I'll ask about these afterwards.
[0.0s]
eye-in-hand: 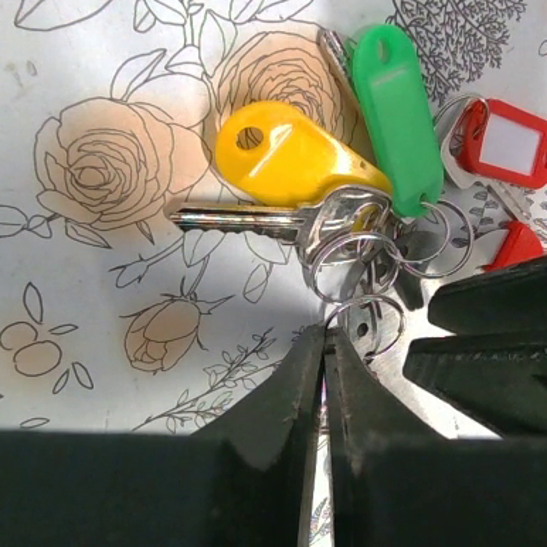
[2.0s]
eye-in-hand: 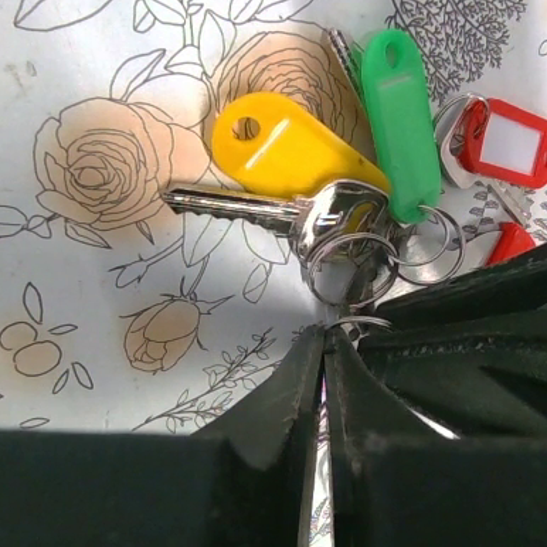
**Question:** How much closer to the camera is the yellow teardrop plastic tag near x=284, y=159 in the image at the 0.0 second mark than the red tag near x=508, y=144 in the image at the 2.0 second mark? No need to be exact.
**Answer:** 0.05 m

